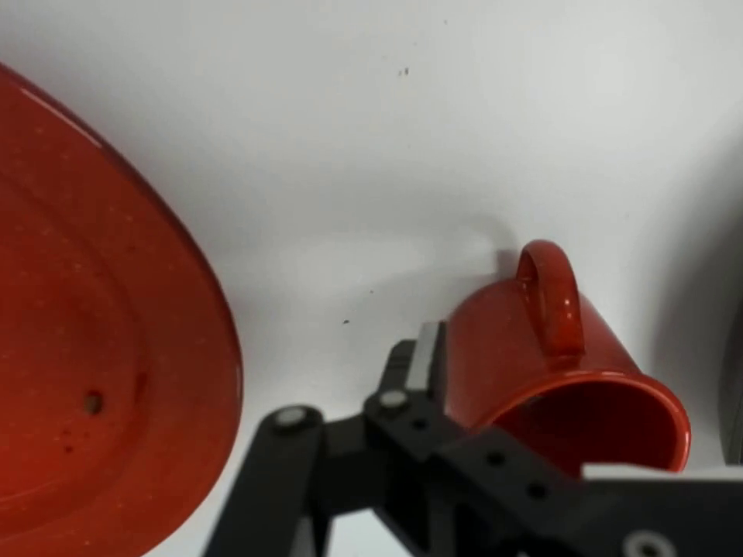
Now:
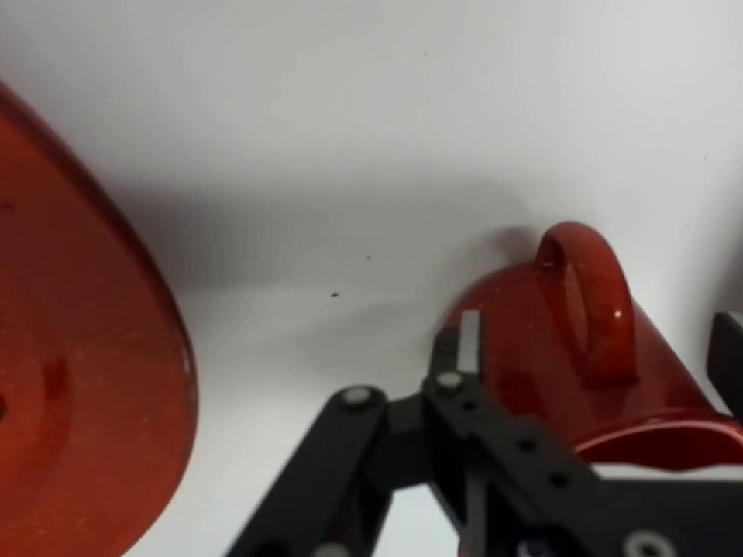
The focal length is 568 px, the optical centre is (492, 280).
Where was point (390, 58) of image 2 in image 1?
[386, 150]
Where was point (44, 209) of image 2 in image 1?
[151, 253]
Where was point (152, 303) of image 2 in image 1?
[215, 321]
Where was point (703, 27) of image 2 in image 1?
[613, 123]
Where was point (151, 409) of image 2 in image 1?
[208, 403]
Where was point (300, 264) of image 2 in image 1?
[321, 298]
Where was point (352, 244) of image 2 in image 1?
[360, 283]
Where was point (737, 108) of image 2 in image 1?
[650, 179]
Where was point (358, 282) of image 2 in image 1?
[364, 312]
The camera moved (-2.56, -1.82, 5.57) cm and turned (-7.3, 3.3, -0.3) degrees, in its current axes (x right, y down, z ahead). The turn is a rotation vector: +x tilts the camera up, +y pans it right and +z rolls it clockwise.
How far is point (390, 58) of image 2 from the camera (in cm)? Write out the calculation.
Match in image 1: (386, 150)
Lens distortion: small
With the camera's turn undone = (386, 150) rotated by (7.3, -3.3, 0.3) degrees = (348, 68)
Parallax in x = 348 - 390 = -42 px
Pixels from centre = 348 - 492 = -144 px
Depth = (focal length * move right - pixels from centre * move ahead) / parallax = (568 * (-2.56) - (-144) * 5.57) / (-42) = (-1454.08 - (-802.08)) / (-42) = -652 / (-42) = 15.5 cm
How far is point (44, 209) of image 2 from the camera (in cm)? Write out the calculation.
Match in image 1: (151, 253)
Lens distortion: small
With the camera's turn undone = (151, 253) rotated by (7.3, -3.3, 0.3) degrees = (100, 175)
Parallax in x = 100 - 44 = 56 px
Pixels from centre = 100 - 492 = -392 px
Depth = (focal length * move right - pixels from centre * move ahead) / parallax = (568 * (-2.56) - (-392) * 5.57) / 56 = (-1454.08 - (-2183.44)) / 56 = 729.36 / 56 = 13.0 cm
